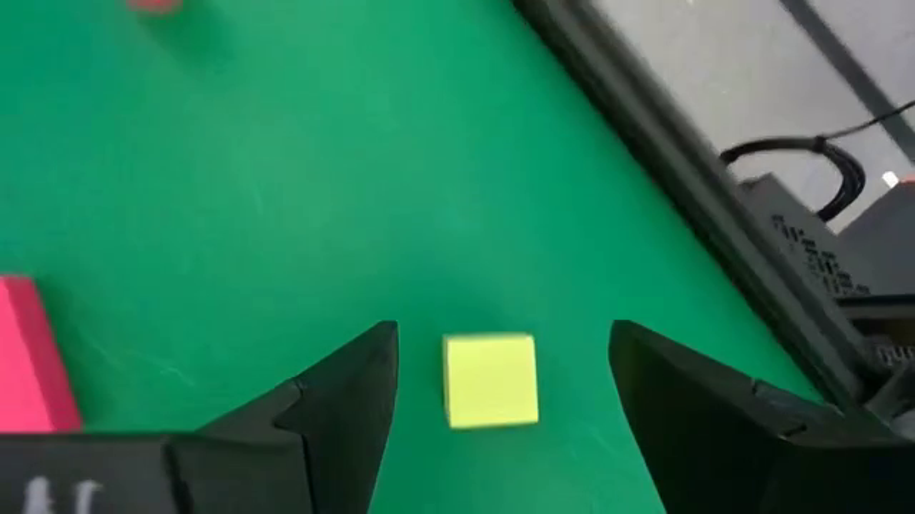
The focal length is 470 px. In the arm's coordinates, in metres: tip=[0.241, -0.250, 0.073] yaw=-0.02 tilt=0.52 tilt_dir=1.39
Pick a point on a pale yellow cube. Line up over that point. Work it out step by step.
Pale yellow cube: pixel (491, 363)
Where the gripper would land: (480, 336)
Gap right in the image ≈ 0.004 m
Gap up in the image ≈ -0.009 m
Image right, in the arm's axes = (cos(yaw), sin(yaw)) = (cos(-0.02), sin(-0.02)) = (1.000, -0.020)
Image up, in the arm's axes = (-sin(yaw), cos(yaw)) = (0.020, 1.000)
Move = gap right × image right + gap up × image up = 0.004 × (1.000, -0.020) + (-0.009) × (0.020, 1.000) = (0.004, -0.009) m
Target = tip + move = (0.241, -0.250) + (0.004, -0.009) = (0.245, -0.259) m
Distance to move = √(0.004² + (-0.009)²) = 0.010 m
Lined up already (within 0.02 m)? 0.010 < 0.02, so yes
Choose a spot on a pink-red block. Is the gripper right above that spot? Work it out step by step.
Pink-red block: pixel (36, 397)
Where the gripper would land: (480, 336)
Gap right in the image ≈ -0.151 m
Gap up in the image ≈ -0.022 m
Image right, in the arm's axes = (cos(yaw), sin(yaw)) = (cos(-0.02), sin(-0.02)) = (1.000, -0.020)
Image up, in the arm's axes = (-sin(yaw), cos(yaw)) = (0.020, 1.000)
Move = gap right × image right + gap up × image up = -0.151 × (1.000, -0.020) + (-0.022) × (0.020, 1.000) = (-0.151, -0.019) m
Target = tip + move = (0.241, -0.250) + (-0.151, -0.019) = (0.090, -0.269) m
Distance to move = √((-0.151)² + (-0.019)²) = 0.152 m
Lined up (within 0.02 m)? 0.152 ≥ 0.02, so no
